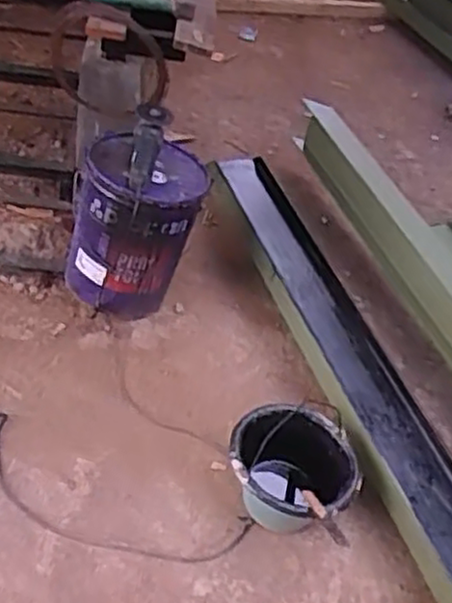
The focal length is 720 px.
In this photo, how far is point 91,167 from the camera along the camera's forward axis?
1.548 meters

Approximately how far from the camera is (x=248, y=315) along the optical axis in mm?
1873

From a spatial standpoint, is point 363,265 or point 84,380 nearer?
point 84,380

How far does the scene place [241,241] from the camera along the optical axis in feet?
6.454

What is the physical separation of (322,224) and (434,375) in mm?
567

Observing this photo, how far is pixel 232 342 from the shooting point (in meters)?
1.813

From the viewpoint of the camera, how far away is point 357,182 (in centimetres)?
212.5

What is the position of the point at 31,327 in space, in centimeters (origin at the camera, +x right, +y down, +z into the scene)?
(-47.8, 6.3, 173.8)

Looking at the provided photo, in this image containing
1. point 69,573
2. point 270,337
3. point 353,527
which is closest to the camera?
point 69,573

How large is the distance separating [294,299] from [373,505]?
49.7 centimetres

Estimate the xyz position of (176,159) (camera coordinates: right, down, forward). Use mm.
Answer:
(-119, -339, 1713)

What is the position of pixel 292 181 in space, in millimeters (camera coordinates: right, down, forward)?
(200, -369, 2247)

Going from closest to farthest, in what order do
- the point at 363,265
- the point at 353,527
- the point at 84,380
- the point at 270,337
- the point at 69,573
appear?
the point at 69,573 → the point at 353,527 → the point at 84,380 → the point at 270,337 → the point at 363,265

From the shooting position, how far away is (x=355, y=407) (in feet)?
5.208

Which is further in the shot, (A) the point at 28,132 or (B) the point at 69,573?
(A) the point at 28,132

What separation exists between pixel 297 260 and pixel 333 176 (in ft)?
1.342

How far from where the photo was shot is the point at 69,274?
1.770 metres

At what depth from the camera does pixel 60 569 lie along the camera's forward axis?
4.456ft

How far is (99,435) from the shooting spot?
1.593 metres

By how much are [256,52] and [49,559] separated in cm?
211.0

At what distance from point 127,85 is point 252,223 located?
1.633 ft

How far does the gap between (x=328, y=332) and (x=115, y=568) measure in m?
0.700
